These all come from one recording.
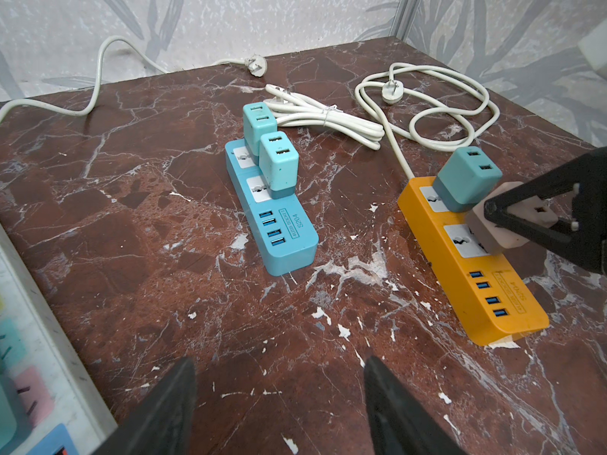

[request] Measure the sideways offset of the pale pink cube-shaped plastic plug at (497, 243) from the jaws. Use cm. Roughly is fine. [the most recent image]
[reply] 18 right
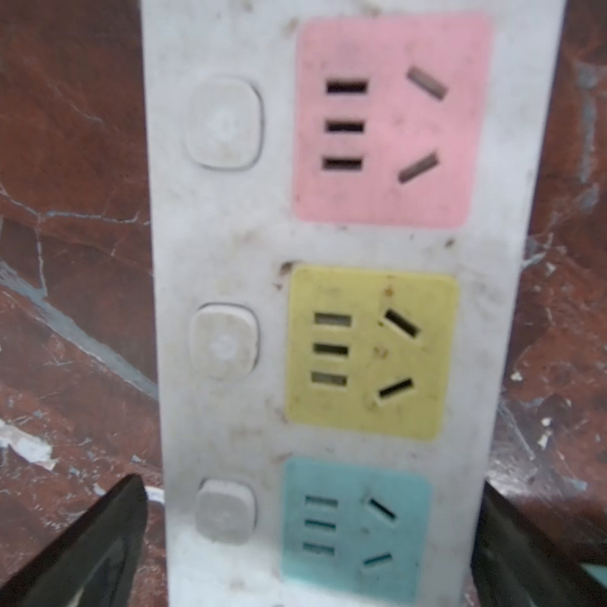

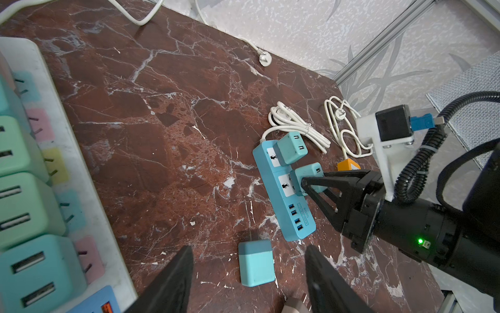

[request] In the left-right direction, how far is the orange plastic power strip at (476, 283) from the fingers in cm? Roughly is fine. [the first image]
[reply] 16 right
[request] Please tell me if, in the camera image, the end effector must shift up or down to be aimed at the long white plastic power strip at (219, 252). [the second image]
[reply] up
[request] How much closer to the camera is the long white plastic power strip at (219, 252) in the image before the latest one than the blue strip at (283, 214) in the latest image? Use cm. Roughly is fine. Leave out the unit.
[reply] 21
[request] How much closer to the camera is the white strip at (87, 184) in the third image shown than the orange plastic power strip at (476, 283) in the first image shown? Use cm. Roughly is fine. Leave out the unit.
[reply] 5
